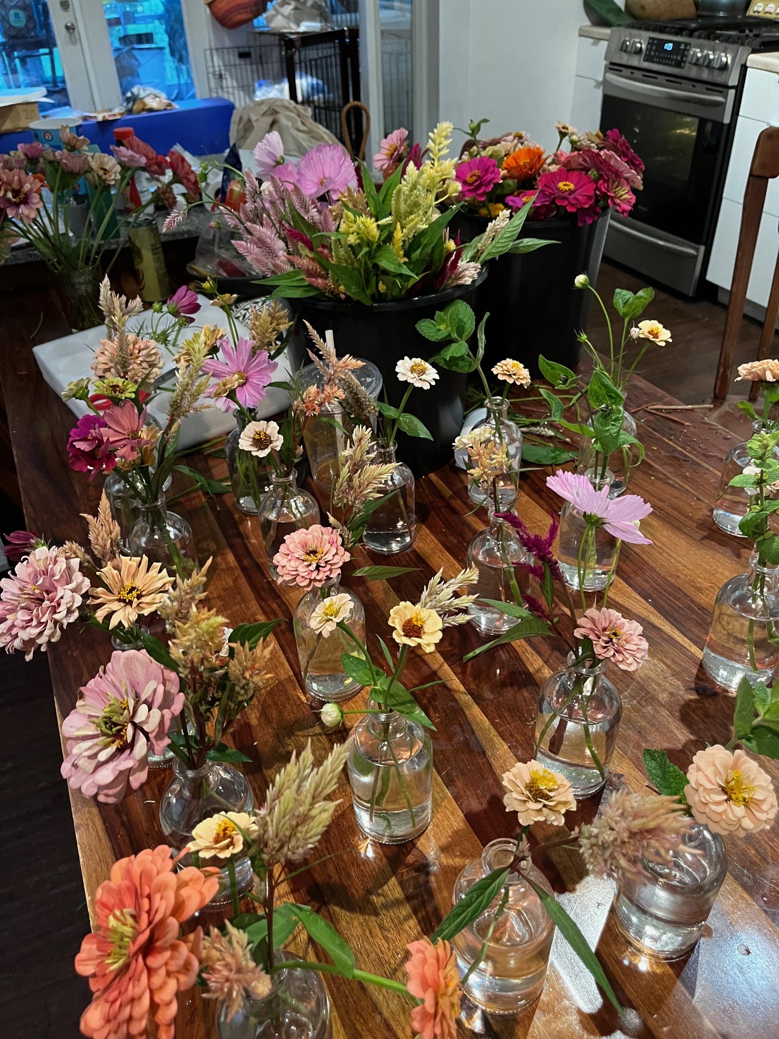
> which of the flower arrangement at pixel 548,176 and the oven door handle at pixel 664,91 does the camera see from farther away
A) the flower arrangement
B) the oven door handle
B) the oven door handle
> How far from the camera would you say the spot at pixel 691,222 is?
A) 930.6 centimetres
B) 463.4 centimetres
B) 463.4 centimetres
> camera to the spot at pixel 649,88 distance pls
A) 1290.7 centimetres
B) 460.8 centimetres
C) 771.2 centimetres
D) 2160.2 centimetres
B) 460.8 centimetres
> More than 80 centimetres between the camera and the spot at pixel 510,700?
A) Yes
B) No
A) Yes
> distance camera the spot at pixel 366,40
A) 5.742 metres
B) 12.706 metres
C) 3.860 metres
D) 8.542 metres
A) 5.742 metres
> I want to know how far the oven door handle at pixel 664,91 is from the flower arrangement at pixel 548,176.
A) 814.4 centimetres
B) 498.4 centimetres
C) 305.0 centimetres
C) 305.0 centimetres
